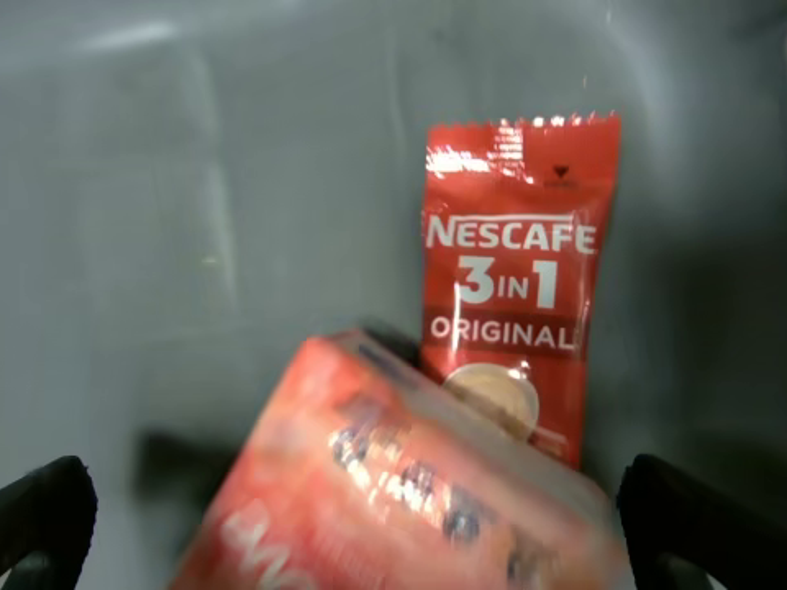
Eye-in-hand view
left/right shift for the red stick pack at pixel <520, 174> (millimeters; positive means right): +32
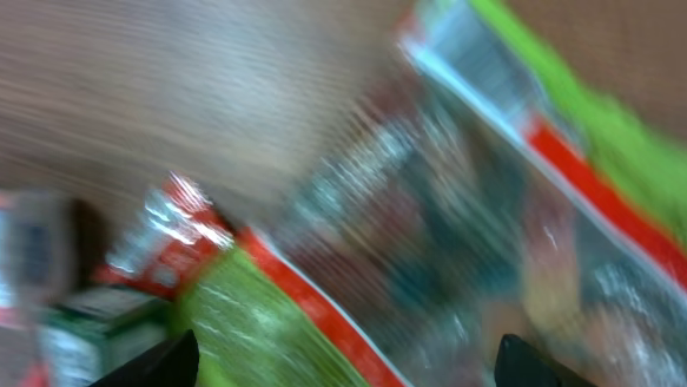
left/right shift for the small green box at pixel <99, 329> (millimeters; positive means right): -73
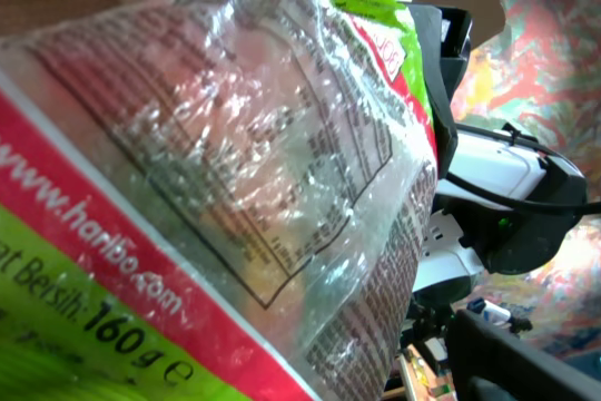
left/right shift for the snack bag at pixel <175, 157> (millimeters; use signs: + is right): -15
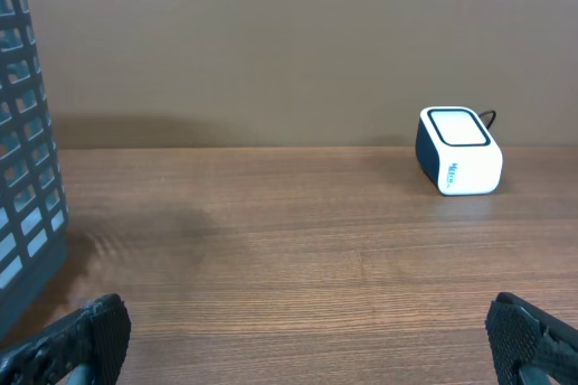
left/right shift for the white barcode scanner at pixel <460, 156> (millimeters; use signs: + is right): +195
